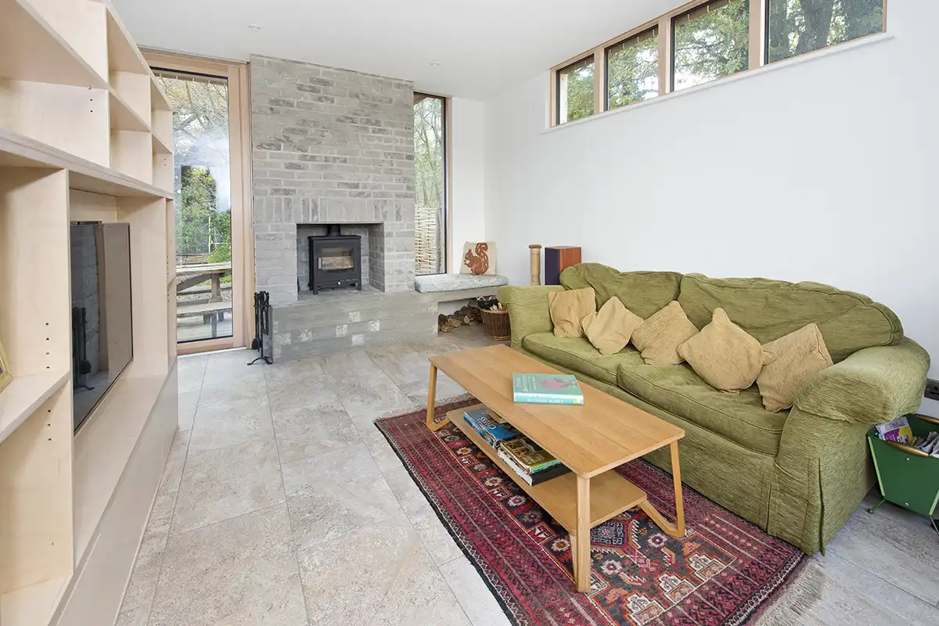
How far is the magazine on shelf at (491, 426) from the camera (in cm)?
236.3
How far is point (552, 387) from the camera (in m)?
2.09
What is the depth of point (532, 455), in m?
2.04
